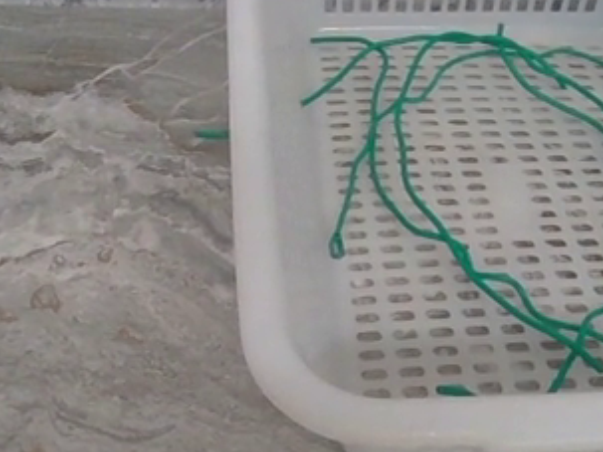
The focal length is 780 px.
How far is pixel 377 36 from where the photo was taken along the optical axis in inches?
18.61

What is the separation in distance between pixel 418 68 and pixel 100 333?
23.6 cm

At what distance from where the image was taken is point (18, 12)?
0.492 meters

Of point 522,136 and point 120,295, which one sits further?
point 522,136

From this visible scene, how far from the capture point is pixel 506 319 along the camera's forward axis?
0.338 metres

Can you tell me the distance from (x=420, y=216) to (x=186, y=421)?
150 millimetres

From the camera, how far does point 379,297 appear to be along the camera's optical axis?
0.345 m

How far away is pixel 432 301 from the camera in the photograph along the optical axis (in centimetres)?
34.4

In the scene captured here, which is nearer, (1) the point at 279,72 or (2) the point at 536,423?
(2) the point at 536,423

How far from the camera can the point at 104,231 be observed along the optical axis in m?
0.376

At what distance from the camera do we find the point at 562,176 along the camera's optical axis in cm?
40.0

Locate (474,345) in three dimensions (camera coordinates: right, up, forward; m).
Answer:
(0.074, -0.051, 0.330)

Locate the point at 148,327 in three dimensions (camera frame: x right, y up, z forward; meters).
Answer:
(-0.067, -0.045, 0.340)

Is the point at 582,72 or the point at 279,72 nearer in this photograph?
the point at 279,72

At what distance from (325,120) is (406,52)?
0.078 m

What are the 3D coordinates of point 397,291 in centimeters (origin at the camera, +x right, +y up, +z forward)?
(4.3, -3.0, 34.7)

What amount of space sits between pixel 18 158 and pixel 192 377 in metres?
0.162

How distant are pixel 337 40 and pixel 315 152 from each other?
0.308ft

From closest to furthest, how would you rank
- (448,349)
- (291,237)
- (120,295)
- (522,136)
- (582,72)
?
(291,237) → (448,349) → (120,295) → (522,136) → (582,72)

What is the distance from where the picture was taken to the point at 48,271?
35.9 cm

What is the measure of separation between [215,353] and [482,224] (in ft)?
0.467

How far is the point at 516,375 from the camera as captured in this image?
1.053 feet

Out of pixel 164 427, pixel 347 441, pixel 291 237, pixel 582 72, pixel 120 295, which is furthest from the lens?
pixel 582 72
